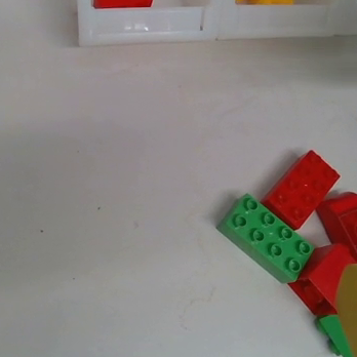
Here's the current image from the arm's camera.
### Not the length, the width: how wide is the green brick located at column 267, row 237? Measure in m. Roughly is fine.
It measures about 0.04m.

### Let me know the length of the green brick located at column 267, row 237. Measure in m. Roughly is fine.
Roughly 0.06m.

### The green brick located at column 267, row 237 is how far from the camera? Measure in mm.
It's roughly 293mm from the lens.

